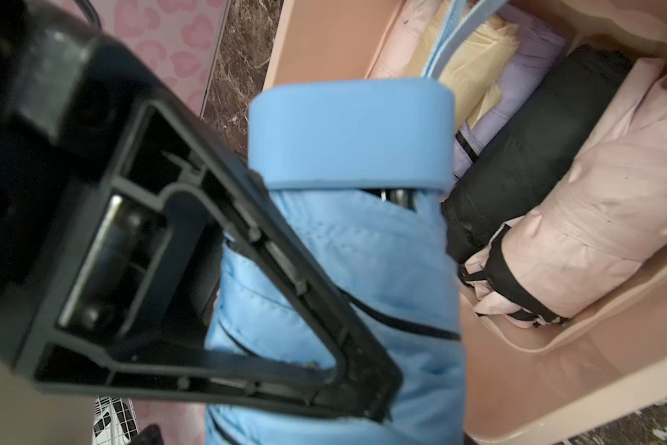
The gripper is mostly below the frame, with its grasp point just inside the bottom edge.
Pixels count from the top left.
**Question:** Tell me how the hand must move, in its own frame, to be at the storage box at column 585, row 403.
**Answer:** 5.1 inches to the right / 1.1 inches down / 1.4 inches forward

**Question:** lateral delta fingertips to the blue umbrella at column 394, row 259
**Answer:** 0.8 inches to the right

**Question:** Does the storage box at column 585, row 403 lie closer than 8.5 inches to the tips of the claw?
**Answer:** yes

